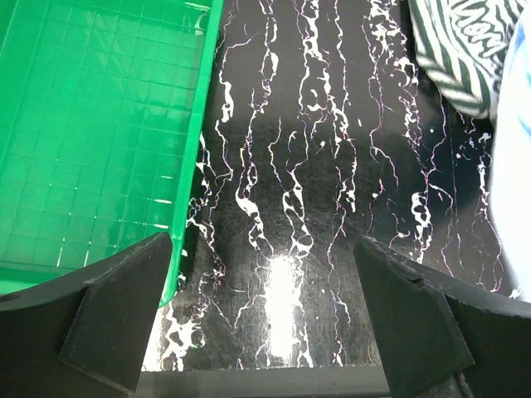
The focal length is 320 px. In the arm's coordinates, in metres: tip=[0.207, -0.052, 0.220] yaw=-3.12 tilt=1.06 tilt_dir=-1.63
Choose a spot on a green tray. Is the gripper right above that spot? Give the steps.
Green tray: at (105, 78)
Spot straight below the gripper: (233, 255)
Offset right in the picture ~ -0.155 m
Offset up in the picture ~ 0.198 m
Picture right, in the arm's axes = (cos(yaw), sin(yaw)) = (cos(-3.12), sin(-3.12)) = (-1.000, -0.022)
Picture up, in the arm's axes = (-sin(yaw), cos(yaw)) = (0.022, -1.000)
Move = offset right * picture right + offset up * picture up = -0.155 * (-1.000, -0.022) + 0.198 * (0.022, -1.000) = (0.159, -0.195) m
Goal = tip + move = (0.207, -0.052) + (0.159, -0.195) = (0.366, -0.247) m
Length of the move = sqrt(0.159**2 + (-0.195)**2) = 0.252 m
Lined up (within 0.02 m)? 0.252 >= 0.02, so no
